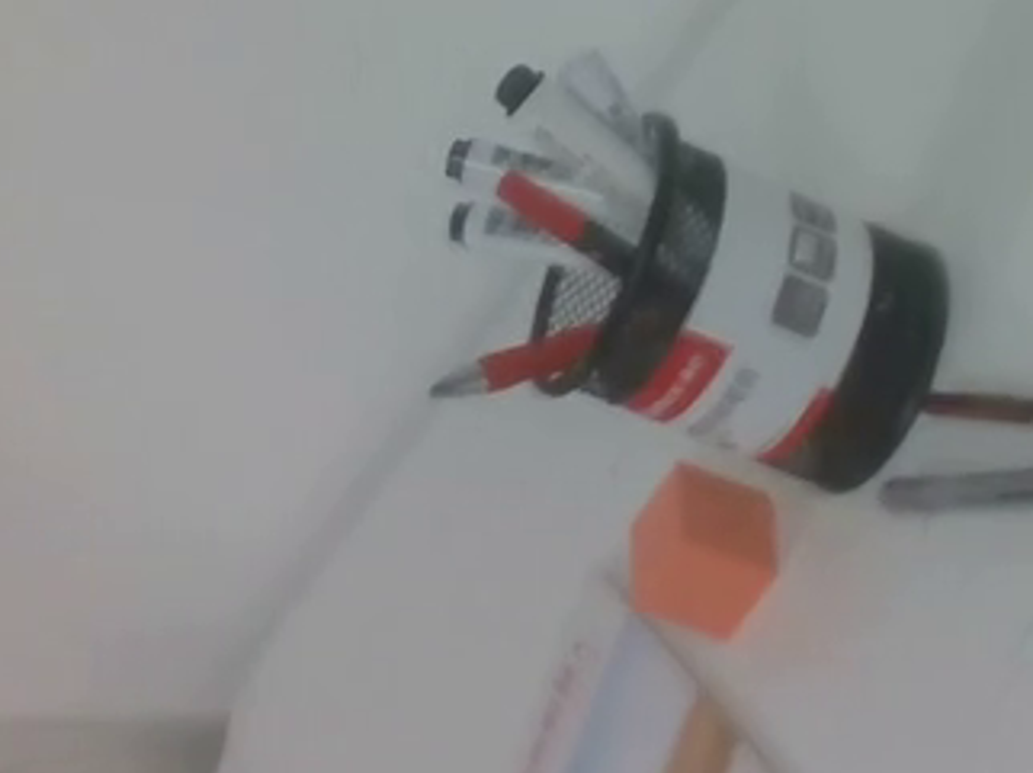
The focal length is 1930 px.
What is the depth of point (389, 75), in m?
0.979
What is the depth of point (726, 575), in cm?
62.9
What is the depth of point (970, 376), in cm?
56.5
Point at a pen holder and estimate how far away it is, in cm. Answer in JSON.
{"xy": [774, 325], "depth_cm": 57.2}
